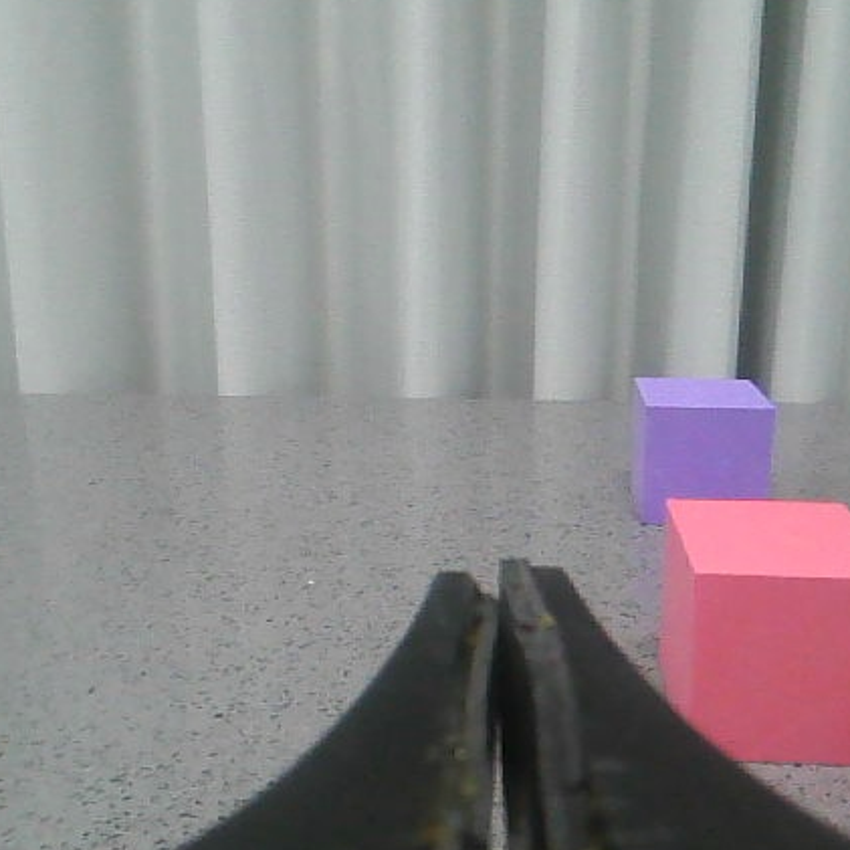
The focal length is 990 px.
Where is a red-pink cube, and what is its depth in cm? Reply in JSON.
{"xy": [782, 645], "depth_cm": 28.2}
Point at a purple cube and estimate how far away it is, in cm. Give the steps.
Pixel: (701, 433)
Opposite edges: (635, 450), (770, 453)
Size in the image = sqrt((770 - 635)^2 + (453 - 450)^2) = 135 px
Physical size: about 6.3 cm
Depth = focal length * physical size / size in the image = 990 * 6.3 / 135 = 46.2 cm
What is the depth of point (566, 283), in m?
0.692
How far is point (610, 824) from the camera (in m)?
0.066
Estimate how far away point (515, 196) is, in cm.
70.6
